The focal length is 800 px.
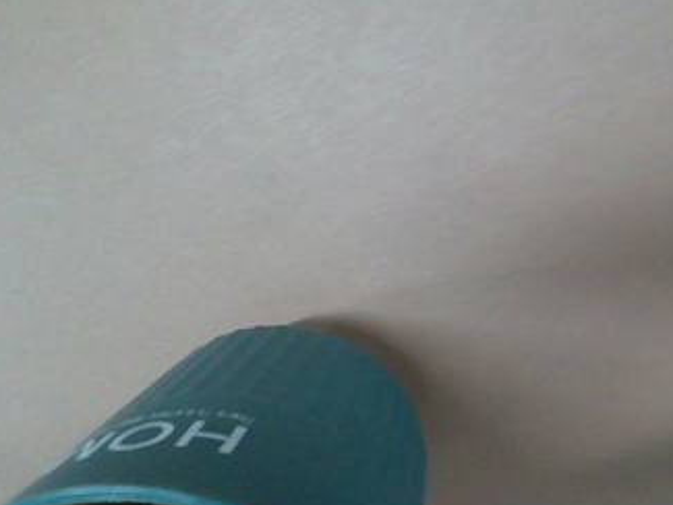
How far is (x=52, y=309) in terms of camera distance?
0.258m

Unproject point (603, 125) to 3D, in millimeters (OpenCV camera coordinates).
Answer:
(68, -33, 200)

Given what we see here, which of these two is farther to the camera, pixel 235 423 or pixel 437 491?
pixel 437 491

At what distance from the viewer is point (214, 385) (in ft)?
0.555

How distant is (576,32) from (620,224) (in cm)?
5.0

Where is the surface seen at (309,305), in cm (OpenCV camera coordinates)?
(-0.7, 1.5, 23.2)

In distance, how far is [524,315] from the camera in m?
0.213

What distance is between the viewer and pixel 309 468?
142mm

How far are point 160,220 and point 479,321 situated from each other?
3.80 inches

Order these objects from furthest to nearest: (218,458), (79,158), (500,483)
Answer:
(79,158) > (500,483) > (218,458)

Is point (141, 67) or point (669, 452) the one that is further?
point (141, 67)

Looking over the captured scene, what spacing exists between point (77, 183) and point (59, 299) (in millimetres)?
36

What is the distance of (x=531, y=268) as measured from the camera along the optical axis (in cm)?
21.1

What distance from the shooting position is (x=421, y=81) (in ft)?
0.698

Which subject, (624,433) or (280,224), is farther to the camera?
(280,224)

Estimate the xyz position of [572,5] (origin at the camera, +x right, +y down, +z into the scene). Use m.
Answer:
(0.059, -0.061, 0.198)

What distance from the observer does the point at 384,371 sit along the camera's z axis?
0.222m

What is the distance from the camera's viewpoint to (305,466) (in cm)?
14.3

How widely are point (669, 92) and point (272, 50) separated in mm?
104

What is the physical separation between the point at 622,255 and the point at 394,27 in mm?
84

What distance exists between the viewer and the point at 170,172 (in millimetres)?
239

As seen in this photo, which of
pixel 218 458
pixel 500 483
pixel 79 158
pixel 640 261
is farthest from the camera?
pixel 79 158

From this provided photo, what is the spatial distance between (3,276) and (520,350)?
15.9 cm
